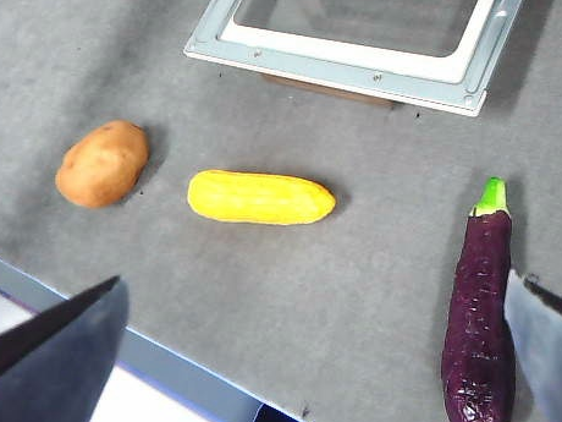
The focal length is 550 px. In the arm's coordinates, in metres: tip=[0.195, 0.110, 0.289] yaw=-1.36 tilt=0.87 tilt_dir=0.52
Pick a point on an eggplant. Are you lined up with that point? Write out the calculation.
Eggplant: pixel (481, 334)
Spot straight below the gripper: (454, 388)
Gap right in the picture: about 0.020 m
Gap up in the picture: about 0.032 m
Picture right, in the arm's axes = (cos(yaw), sin(yaw)) = (cos(-1.36), sin(-1.36)) = (0.209, -0.978)
Picture up, in the arm's axes = (-sin(yaw), cos(yaw)) = (0.978, 0.209)
Move = gap right * picture right + gap up * picture up = 0.020 * (0.209, -0.978) + 0.032 * (0.978, 0.209) = (0.035, -0.013) m
Goal = tip + move = (0.195, 0.110) + (0.035, -0.013) = (0.230, 0.097) m
Distance to move = sqrt(0.035^2 + (-0.013)^2) = 0.037 m
Lined up (within 0.02 m)? 0.037 >= 0.02, so no
